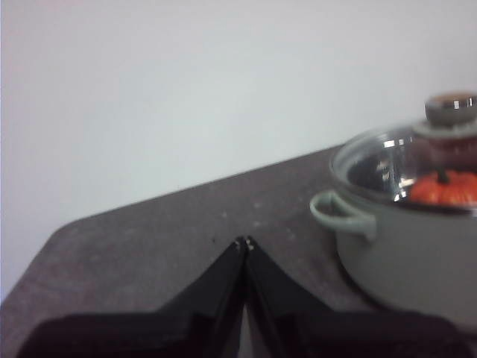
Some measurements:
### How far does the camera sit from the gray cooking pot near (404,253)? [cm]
28.7 cm

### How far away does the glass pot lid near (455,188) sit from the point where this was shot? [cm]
34.2 cm

